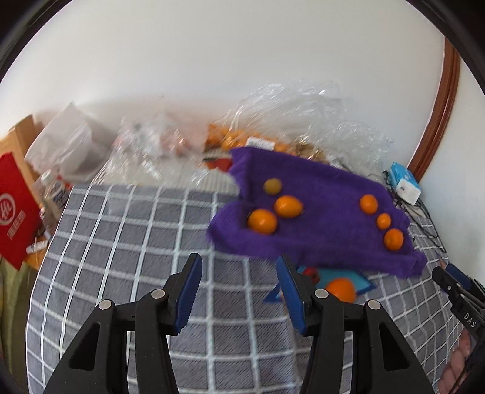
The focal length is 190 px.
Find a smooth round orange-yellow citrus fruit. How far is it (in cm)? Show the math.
Pixel: (261, 220)
Edge pixels: (249, 215), (276, 227)
Span in pixels = √((276 - 249)² + (227 - 215)²) = 30 px
Physical span ≈ 3.7 cm
Depth = focal length × physical span / span in pixels = 190 × 3.7 / 30 = 23.4 cm
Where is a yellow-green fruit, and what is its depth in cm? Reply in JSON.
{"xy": [272, 186], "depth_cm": 28.3}
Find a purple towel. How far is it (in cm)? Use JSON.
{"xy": [332, 234], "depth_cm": 25.6}
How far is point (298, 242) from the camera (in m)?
0.199
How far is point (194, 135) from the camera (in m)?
0.308
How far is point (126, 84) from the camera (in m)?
0.328
